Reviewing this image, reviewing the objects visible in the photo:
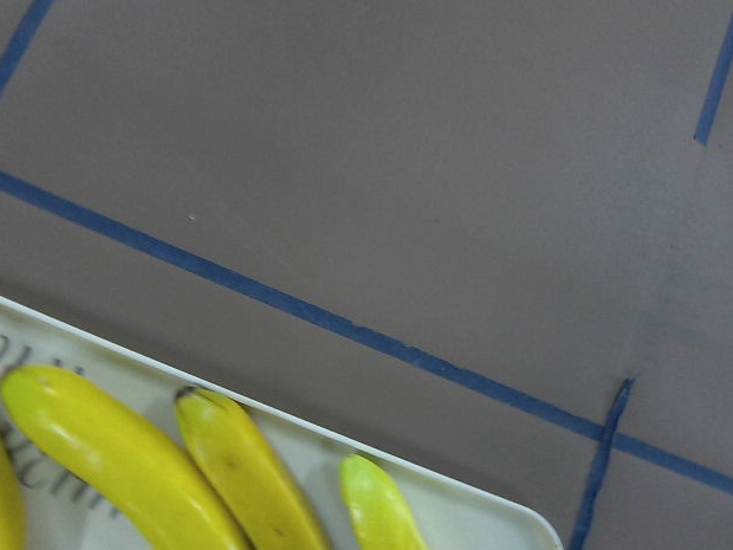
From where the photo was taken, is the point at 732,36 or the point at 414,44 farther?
the point at 732,36

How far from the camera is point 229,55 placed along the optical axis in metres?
0.327

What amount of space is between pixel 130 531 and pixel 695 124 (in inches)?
16.66

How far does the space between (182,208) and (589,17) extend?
0.289 m

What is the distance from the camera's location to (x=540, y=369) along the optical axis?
1.082 feet

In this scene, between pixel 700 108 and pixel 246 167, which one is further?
pixel 700 108

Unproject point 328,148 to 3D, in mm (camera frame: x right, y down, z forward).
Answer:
(-23, -76, 329)

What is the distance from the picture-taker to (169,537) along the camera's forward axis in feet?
0.860

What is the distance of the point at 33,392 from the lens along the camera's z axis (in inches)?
10.35

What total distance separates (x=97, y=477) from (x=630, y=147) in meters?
0.362

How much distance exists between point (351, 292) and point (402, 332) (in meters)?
0.038

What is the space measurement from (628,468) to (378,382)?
0.527ft

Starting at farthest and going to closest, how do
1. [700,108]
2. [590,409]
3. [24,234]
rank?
[700,108] > [590,409] > [24,234]

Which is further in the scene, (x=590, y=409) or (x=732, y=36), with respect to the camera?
(x=732, y=36)

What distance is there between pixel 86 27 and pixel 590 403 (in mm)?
370

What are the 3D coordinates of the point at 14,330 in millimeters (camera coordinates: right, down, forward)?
(-187, 30, 291)

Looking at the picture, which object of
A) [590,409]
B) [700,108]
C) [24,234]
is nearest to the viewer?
[24,234]

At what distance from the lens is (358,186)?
0.328 meters

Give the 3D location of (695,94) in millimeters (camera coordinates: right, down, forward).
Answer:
(221, -121, 368)

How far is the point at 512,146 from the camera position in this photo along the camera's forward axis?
13.59 inches

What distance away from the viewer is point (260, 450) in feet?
0.897

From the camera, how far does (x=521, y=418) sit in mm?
325

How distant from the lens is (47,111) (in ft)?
1.010
